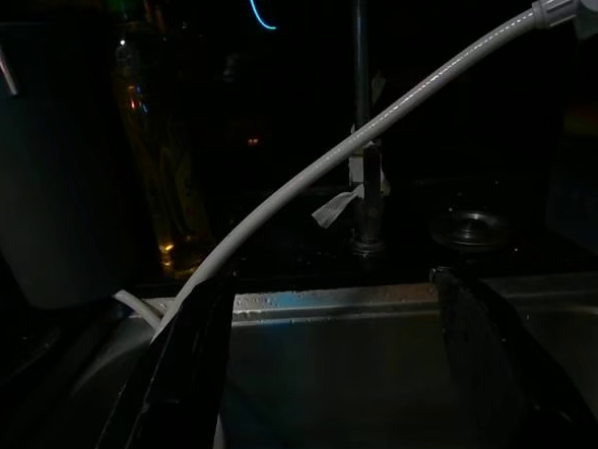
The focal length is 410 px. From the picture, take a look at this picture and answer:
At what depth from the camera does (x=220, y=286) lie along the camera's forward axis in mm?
94

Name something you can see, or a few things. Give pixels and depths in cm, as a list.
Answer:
- faucet (369, 189): 34.7 cm

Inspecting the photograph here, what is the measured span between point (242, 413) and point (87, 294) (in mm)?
192

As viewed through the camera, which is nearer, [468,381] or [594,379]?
[468,381]

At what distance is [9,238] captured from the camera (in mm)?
358

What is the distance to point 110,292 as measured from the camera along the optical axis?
397mm

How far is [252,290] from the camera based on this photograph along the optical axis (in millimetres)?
401

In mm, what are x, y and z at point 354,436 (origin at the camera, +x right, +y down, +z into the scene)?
(58, 219, 423)

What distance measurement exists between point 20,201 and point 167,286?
0.147 metres

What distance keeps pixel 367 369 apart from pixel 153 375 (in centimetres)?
35.2

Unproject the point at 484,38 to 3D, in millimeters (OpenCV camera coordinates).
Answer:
(112, -112, 243)

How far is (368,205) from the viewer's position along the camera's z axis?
35.0 centimetres

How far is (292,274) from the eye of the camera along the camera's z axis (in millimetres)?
407

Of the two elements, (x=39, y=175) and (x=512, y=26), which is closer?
(x=512, y=26)

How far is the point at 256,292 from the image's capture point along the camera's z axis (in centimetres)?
39.8

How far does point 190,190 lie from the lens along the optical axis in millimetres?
388

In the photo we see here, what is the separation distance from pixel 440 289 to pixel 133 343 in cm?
34.1

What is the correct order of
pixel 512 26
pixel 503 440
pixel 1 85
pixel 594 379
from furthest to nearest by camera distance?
pixel 594 379
pixel 1 85
pixel 512 26
pixel 503 440
